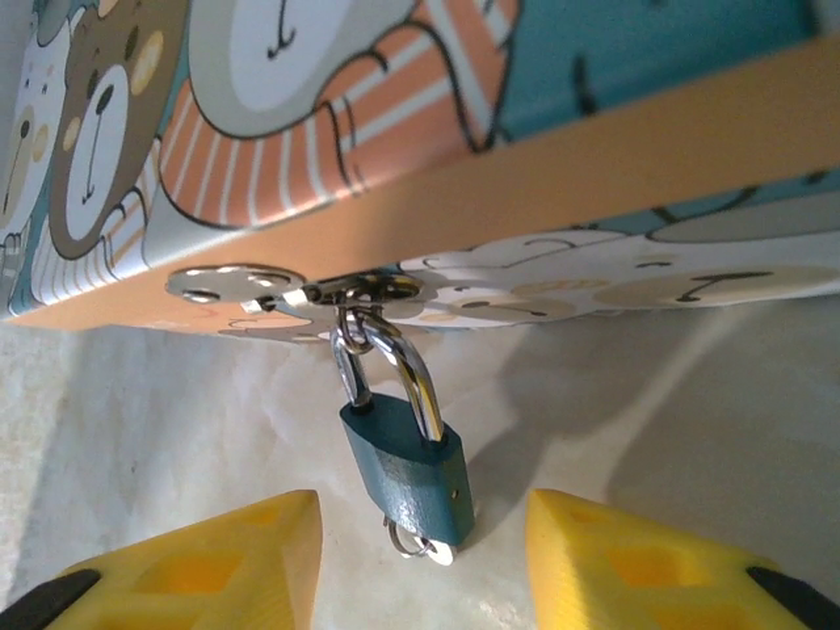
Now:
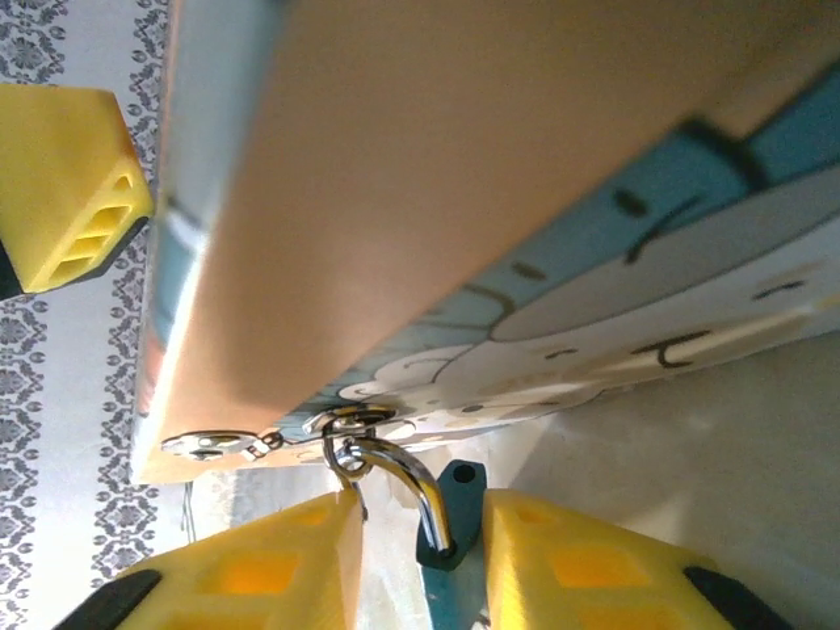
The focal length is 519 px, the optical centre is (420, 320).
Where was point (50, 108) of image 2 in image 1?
out of view
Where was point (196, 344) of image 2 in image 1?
moved
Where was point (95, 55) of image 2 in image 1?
out of view
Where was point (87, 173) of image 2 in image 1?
out of view
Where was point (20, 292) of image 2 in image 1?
out of view
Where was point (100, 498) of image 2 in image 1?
out of view
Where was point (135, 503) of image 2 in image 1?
out of view
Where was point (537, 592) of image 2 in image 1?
on the gripper
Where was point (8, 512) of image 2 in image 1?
out of view
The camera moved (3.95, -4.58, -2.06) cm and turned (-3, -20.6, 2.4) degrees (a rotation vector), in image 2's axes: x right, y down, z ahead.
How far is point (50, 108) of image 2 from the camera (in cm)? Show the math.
Match in image 1: out of view, so can't triangulate
Depth by eye ≈ 12.0 cm
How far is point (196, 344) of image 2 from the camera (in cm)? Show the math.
Match in image 1: it moved, so can't triangulate
Depth by eye ≈ 4.0 cm
